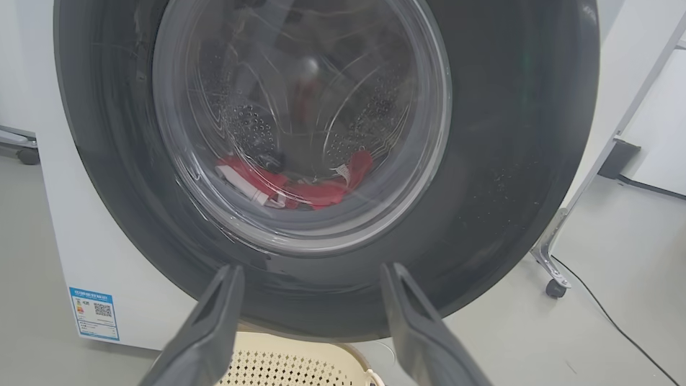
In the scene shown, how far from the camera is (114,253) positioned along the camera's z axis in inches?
14.09

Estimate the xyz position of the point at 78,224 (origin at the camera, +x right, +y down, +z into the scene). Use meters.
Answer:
(-0.267, 0.031, 0.331)

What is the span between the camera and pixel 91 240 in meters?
0.344

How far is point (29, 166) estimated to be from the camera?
2.124 ft

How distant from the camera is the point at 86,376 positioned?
1.308ft

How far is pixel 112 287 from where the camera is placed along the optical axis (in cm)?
37.9

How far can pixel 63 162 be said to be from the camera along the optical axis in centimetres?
29.7

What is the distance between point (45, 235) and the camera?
54.0 cm

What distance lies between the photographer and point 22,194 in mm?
588

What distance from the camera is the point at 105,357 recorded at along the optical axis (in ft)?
1.395
